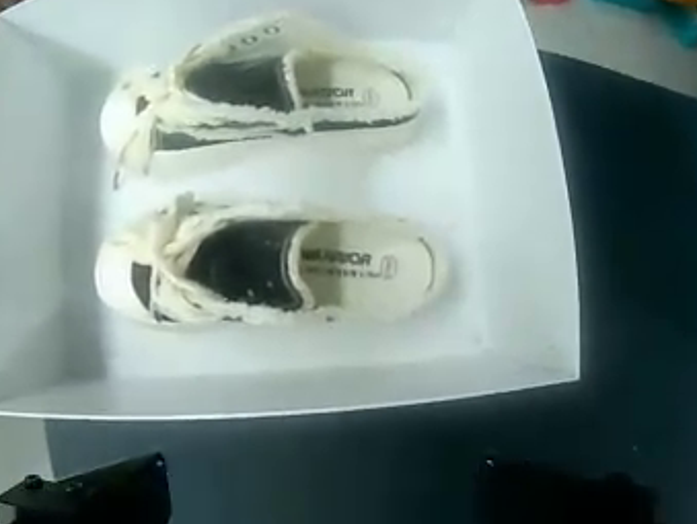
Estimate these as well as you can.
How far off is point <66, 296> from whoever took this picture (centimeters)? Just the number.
32.6
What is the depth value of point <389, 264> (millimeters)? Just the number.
322
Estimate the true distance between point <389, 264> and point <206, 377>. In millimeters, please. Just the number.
172
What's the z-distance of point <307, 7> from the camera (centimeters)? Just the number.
30.4
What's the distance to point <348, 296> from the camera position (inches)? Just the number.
12.5
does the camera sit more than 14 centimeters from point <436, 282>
yes
